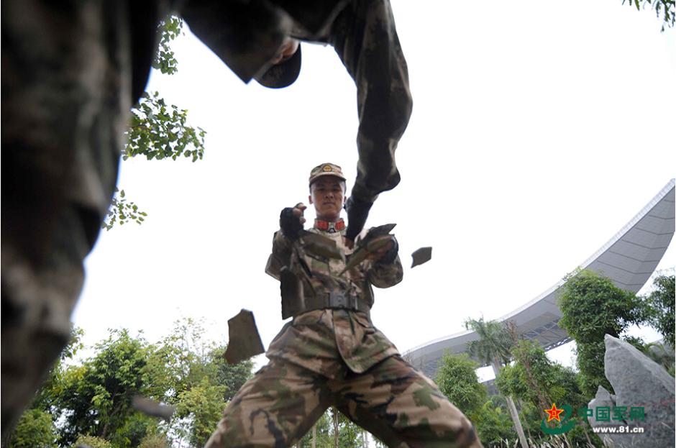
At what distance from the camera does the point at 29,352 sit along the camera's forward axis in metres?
0.37

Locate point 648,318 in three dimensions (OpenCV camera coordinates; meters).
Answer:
(10.32, 3.16, 14.47)

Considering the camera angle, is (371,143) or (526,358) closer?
(371,143)

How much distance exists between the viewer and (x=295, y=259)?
2.56 meters

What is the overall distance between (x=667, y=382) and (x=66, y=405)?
21.4 m

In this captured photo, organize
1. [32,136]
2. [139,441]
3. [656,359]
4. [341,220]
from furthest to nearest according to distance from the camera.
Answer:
1. [139,441]
2. [656,359]
3. [341,220]
4. [32,136]

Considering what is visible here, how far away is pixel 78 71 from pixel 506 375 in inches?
936

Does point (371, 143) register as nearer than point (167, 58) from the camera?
Yes

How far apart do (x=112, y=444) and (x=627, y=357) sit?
747 inches

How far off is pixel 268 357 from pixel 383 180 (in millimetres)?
973

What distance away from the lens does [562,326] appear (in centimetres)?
1736

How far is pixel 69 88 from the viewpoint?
0.40 m

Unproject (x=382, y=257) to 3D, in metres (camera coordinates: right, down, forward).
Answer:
(0.25, 0.19, 2.41)

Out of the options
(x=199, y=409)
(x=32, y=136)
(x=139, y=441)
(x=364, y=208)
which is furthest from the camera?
(x=139, y=441)

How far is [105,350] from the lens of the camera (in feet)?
63.4

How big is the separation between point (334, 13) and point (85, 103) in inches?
26.1

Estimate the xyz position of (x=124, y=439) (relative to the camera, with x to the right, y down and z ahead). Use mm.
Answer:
(-9188, 9234, 18688)

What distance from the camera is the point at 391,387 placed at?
183 centimetres

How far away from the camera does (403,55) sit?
161cm

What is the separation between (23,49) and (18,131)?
0.24 feet

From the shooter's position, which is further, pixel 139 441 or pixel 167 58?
pixel 139 441

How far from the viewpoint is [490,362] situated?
95.6 ft

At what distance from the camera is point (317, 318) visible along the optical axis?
2156 mm
